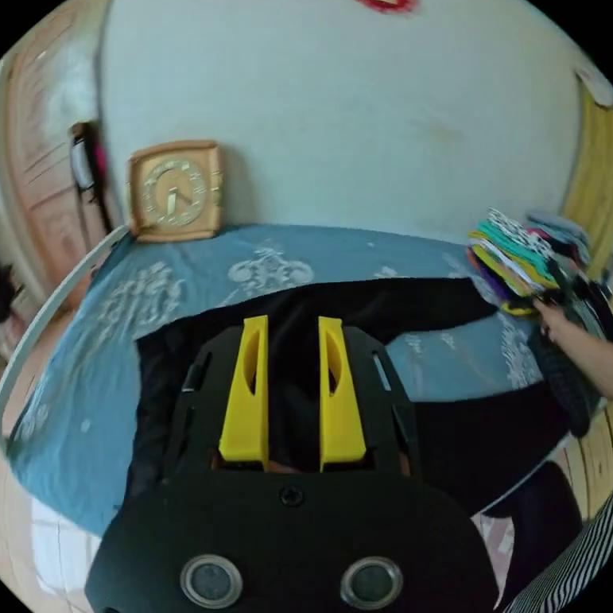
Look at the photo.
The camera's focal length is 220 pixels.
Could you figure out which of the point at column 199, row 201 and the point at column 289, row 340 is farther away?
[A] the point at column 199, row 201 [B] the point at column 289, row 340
[A] the point at column 199, row 201
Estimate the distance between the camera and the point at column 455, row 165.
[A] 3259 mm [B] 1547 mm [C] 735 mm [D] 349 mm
[C] 735 mm
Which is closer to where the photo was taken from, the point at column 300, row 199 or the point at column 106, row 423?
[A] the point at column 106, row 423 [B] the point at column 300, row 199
[A] the point at column 106, row 423
